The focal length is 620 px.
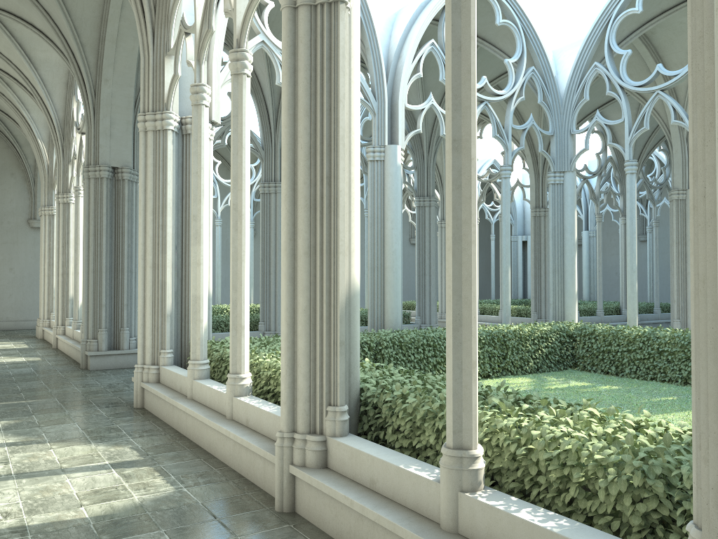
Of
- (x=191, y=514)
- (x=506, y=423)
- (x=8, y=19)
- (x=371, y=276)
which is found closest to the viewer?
(x=506, y=423)

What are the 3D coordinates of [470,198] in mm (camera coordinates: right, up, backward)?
(612, 392, -3424)

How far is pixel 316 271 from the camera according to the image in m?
4.68

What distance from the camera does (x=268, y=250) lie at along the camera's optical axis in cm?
1455

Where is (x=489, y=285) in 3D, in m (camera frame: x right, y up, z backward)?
(7.52, -0.95, -35.77)

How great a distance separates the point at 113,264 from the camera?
41.6 feet

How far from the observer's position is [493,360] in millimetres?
10846

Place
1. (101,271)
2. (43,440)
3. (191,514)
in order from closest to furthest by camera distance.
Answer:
(191,514), (43,440), (101,271)

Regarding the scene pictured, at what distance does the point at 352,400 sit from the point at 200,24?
16.1ft

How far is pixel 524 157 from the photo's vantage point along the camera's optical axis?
19872 millimetres

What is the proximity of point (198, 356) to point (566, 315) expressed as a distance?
849 cm

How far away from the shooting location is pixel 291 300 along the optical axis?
4708 mm

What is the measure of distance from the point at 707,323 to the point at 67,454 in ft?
19.7

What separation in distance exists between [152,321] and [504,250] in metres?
7.00

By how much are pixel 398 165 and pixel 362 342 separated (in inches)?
126

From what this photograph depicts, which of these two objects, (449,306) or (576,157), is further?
(576,157)

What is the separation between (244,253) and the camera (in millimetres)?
6237

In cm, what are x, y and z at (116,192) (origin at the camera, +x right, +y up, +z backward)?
(-495, 157, -1271)

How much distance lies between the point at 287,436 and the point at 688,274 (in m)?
14.0

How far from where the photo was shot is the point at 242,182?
6.24m

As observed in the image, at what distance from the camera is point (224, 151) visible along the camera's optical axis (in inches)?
1046

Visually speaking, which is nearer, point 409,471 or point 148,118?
point 409,471

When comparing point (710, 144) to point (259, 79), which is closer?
point (710, 144)
